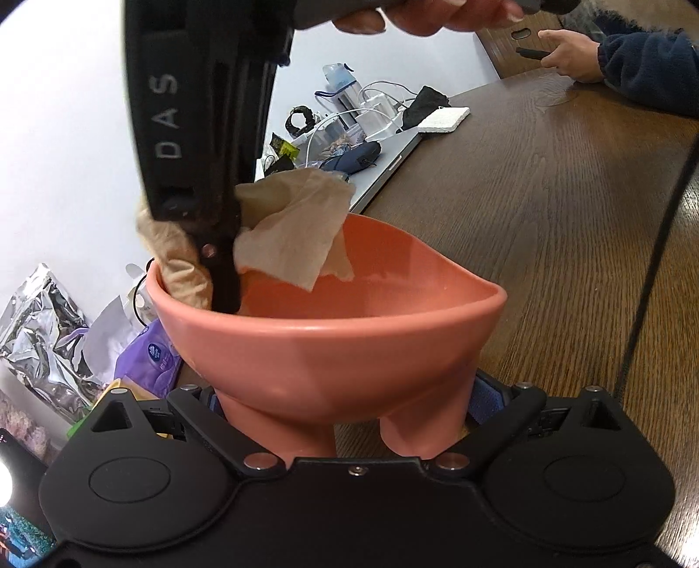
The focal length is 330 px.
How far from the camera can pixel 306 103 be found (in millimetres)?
774

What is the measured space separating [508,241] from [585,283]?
0.076m

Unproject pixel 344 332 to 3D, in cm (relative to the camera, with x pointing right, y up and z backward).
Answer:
(-0.2, -0.8, -6.0)

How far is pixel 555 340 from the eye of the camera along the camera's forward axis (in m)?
0.142

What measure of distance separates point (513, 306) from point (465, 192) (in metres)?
0.172

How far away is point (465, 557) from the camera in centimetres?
3.4

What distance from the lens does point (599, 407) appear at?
0.074 meters

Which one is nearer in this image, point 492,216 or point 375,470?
point 375,470

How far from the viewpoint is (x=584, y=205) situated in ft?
0.631

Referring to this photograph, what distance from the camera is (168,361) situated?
38.6 cm

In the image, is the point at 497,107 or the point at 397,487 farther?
the point at 497,107

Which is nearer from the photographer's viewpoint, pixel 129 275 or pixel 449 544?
pixel 449 544

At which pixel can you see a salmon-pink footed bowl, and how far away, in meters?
(340, 350), 0.062 meters

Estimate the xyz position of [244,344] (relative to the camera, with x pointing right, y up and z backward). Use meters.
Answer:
(-0.023, -0.011, -0.062)

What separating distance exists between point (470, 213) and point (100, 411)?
0.289 m

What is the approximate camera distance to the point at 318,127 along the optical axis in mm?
673

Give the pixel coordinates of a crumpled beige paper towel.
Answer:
[293, 231]

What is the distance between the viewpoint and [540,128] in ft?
1.051

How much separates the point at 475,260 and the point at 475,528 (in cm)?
20.5
